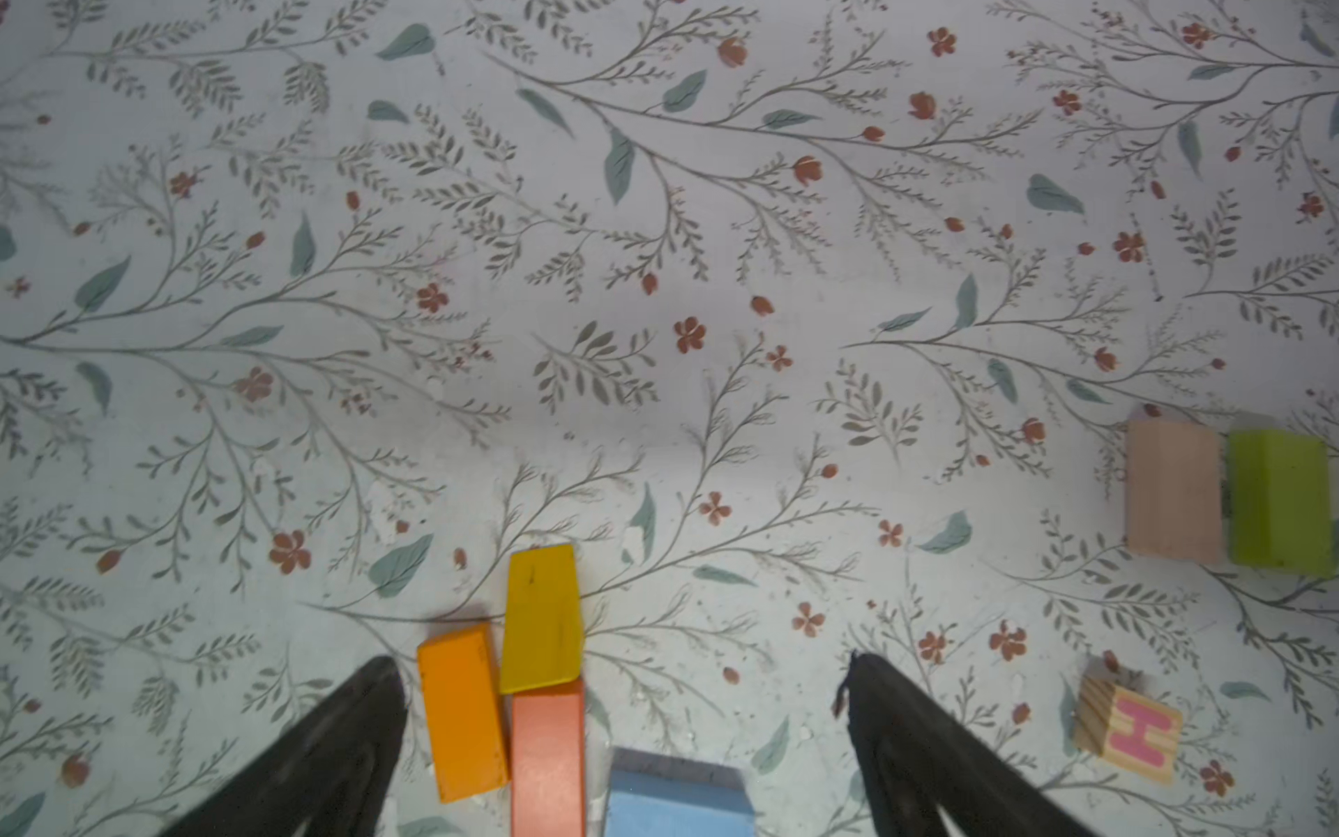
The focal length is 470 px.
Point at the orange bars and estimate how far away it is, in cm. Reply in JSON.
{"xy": [464, 713], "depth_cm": 19.4}
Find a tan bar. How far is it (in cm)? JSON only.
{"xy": [1174, 489], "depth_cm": 21.3}
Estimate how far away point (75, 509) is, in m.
0.21
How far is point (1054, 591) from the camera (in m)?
0.22
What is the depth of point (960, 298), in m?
0.24
